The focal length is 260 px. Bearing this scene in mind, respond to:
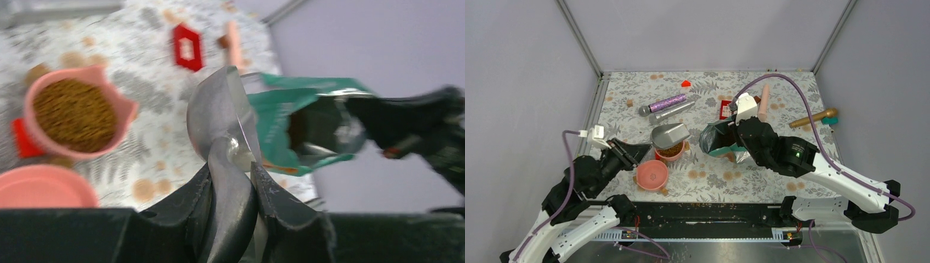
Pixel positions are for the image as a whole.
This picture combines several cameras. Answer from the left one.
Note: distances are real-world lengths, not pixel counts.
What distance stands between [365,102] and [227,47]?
0.505 meters

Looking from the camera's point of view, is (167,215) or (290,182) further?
(290,182)

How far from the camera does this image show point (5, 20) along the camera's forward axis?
0.340 meters

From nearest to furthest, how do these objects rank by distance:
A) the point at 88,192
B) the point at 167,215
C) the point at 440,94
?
1. the point at 167,215
2. the point at 440,94
3. the point at 88,192

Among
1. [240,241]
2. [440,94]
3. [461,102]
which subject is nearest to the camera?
[240,241]

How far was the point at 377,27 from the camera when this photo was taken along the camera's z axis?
0.808m

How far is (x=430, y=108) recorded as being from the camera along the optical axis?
287 millimetres

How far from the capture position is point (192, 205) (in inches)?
3.27

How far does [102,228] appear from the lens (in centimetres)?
3.3

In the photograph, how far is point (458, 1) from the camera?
0.682m

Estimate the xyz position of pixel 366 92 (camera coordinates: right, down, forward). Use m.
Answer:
(0.181, -0.052, 0.340)

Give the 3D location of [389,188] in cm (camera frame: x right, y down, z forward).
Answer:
(48.9, 17.7, 78.0)

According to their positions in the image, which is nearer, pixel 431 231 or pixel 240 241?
pixel 431 231

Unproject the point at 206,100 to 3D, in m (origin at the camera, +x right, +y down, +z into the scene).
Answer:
(-0.017, -0.020, 0.166)

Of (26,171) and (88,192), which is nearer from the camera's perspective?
(26,171)

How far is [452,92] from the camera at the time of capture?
0.934 ft

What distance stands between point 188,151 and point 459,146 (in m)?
0.431

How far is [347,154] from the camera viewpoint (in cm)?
36.2

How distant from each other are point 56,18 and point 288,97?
38.9 centimetres

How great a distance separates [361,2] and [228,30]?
460 millimetres

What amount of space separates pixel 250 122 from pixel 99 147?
0.294m

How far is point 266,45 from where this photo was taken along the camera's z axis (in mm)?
984

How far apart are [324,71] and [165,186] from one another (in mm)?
718
